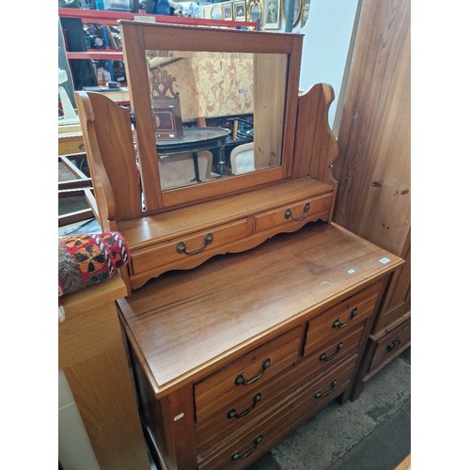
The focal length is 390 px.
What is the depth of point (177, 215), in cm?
140.4
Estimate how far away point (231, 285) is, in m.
1.387
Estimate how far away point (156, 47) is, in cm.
119.2
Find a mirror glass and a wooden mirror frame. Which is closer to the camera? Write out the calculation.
Mirror glass: pixel (215, 114), depth ≈ 141.9 cm
Wooden mirror frame: pixel (198, 43), depth ≈ 125.8 cm
Comparison: 125.8 < 141.9
Answer: wooden mirror frame
